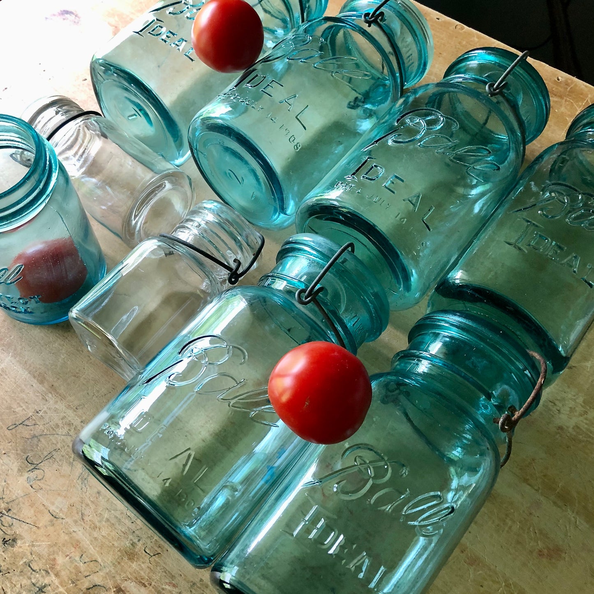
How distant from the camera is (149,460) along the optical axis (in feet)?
1.43

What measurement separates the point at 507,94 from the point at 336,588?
1.57ft

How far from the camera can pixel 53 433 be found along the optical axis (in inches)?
21.2

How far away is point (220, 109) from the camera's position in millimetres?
558

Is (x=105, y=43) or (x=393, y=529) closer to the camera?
(x=393, y=529)

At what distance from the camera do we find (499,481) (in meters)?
0.53

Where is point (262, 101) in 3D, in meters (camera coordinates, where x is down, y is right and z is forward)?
(-0.19, -0.03, 0.56)

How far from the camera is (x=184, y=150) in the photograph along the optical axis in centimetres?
67

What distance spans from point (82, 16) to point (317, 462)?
66cm

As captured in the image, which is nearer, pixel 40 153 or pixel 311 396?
pixel 311 396

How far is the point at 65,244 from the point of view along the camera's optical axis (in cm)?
55

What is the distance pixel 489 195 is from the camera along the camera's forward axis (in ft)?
1.82

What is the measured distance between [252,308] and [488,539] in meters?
0.28

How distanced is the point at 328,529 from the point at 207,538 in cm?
9

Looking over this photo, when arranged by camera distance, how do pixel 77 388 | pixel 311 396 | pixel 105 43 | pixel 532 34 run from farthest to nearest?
pixel 532 34 → pixel 105 43 → pixel 77 388 → pixel 311 396

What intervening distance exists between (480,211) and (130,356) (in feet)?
1.13

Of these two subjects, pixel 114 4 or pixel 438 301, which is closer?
pixel 438 301

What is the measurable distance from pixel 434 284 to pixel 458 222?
6 cm

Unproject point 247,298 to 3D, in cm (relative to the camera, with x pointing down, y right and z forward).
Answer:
(0, -4, 49)

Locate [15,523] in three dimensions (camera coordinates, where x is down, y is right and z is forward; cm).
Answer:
(19, -24, 50)

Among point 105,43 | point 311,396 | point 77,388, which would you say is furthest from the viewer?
point 105,43

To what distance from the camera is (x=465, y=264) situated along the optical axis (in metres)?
0.50

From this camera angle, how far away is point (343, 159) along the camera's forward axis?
583 mm
